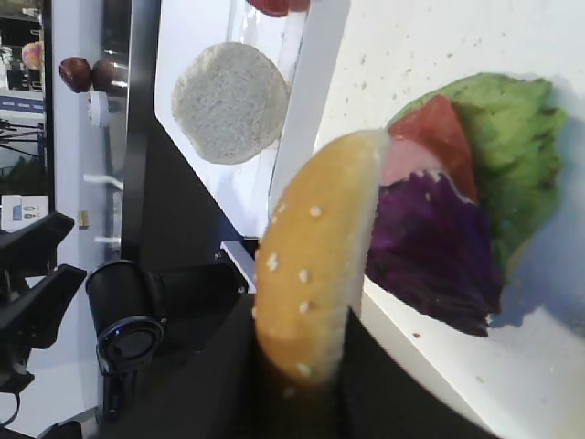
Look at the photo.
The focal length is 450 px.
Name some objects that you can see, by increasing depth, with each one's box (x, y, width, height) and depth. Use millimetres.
1. purple cabbage leaf: [366, 171, 137, 166]; 167 mm
2. green lettuce leaf: [390, 73, 176, 199]; 173 mm
3. red tomato slice: [385, 95, 92, 106]; 184 mm
4. white tray: [319, 0, 266, 439]; 190 mm
5. white tray: [154, 0, 195, 237]; 291 mm
6. white round patty: [172, 42, 117, 123]; 325 mm
7. dark red fruit: [59, 57, 33, 36]; 1103 mm

